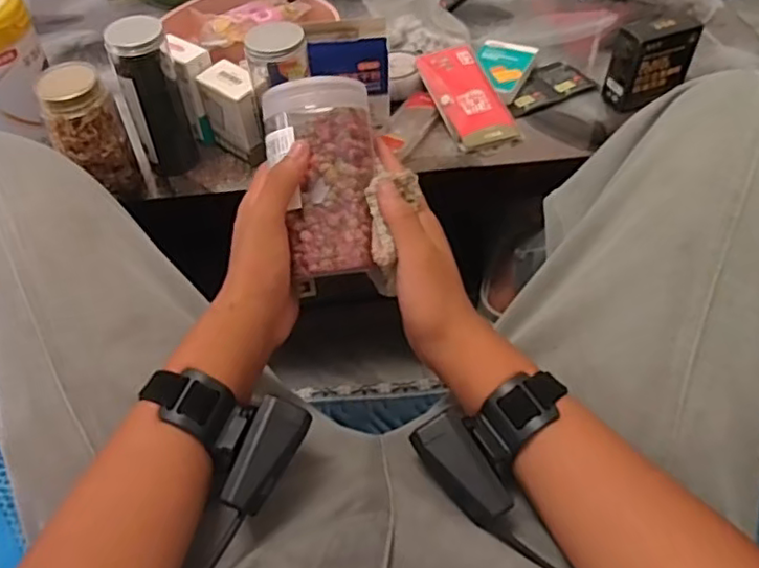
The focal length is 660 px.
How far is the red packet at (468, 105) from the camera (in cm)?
83.9
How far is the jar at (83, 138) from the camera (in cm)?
74.7
